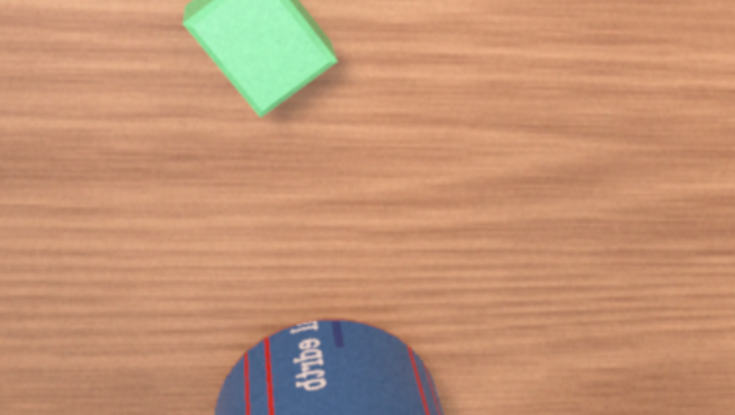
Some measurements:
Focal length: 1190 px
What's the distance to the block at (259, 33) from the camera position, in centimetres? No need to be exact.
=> 23
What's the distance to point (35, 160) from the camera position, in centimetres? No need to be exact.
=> 25
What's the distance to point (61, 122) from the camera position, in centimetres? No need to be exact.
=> 25
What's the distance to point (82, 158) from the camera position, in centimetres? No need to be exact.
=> 26
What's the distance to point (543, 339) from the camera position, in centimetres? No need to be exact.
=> 29
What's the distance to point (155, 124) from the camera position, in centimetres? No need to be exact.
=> 25
